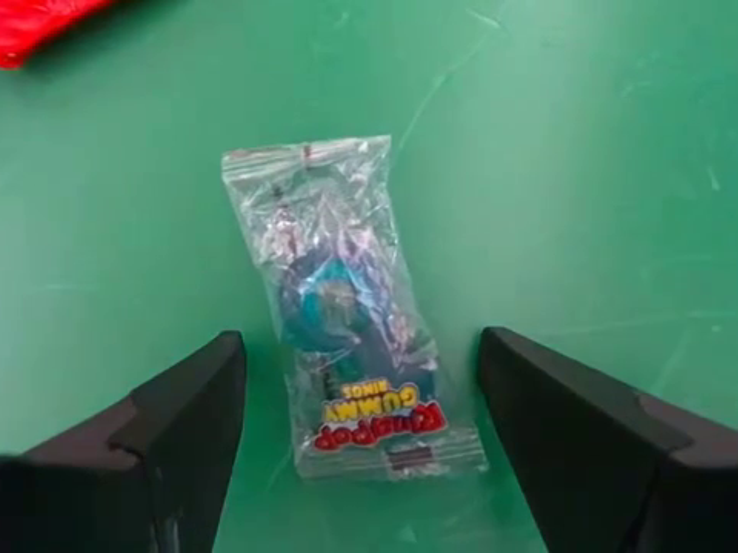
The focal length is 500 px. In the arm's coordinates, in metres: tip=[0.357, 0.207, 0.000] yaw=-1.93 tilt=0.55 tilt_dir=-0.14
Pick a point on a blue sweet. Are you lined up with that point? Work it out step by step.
Blue sweet: pixel (342, 300)
Going straight down, the gripper lands at: (364, 361)
Gap right in the image ~ -0.004 m
Gap up in the image ~ 0.011 m
Image right, in the arm's axes = (cos(yaw), sin(yaw)) = (cos(-1.93), sin(-1.93)) = (-0.352, -0.936)
Image up, in the arm's axes = (-sin(yaw), cos(yaw)) = (0.936, -0.352)
Move = gap right * image right + gap up * image up = -0.004 * (-0.352, -0.936) + 0.011 * (0.936, -0.352) = (0.012, 0.000) m
Goal = tip + move = (0.357, 0.207) + (0.012, 0.000) = (0.369, 0.207) m
Distance to move = sqrt(0.012**2 + 0.000**2) = 0.012 m
Lined up (within 0.02 m)? 0.012 < 0.02, so yes
